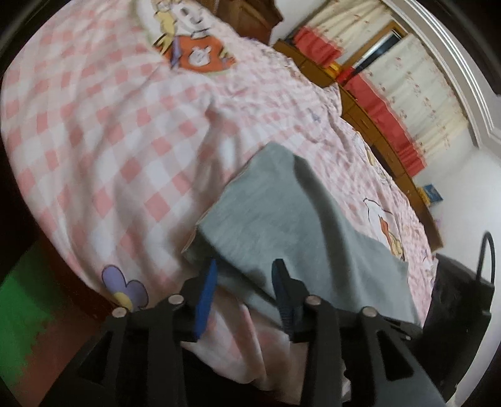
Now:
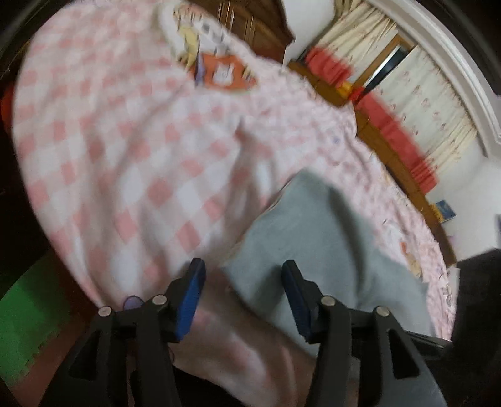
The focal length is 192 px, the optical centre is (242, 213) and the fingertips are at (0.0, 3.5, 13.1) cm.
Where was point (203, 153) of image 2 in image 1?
[172, 132]
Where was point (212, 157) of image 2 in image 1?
[181, 136]
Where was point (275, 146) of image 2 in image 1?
[242, 123]
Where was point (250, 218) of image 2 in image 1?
[215, 191]
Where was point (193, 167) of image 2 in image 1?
[162, 145]
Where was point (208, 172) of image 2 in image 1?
[176, 150]
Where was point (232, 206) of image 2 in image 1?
[198, 180]
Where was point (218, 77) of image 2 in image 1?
[193, 59]
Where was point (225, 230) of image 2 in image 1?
[192, 201]
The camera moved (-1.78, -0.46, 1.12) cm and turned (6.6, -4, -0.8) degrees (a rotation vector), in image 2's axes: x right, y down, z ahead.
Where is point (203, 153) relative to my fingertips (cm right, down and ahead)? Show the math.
Match in image 1: (172, 132)
Lens distortion: too large to triangulate
Depth: about 15.6 cm
Right of the camera: about -3.3 cm
Down from the camera: about -5.2 cm
From the fingertips = (right, down, depth) - fingertips = (-3.3, -5.2, 15.6) - (0.0, 3.5, 13.1) = (-3.3, -8.7, 2.5) cm
If I closed now, would that point be between the fingertips? no
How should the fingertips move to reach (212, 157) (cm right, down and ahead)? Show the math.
Match in image 1: (181, 136)
Lens distortion: too large to triangulate
Depth: about 15.9 cm
Right of the camera: about -2.6 cm
Down from the camera: about -4.9 cm
From the fingertips = (right, down, depth) - fingertips = (-2.6, -4.9, 15.9) - (0.0, 3.5, 13.1) = (-2.6, -8.4, 2.8) cm
If I closed now, would that point be between the fingertips? no
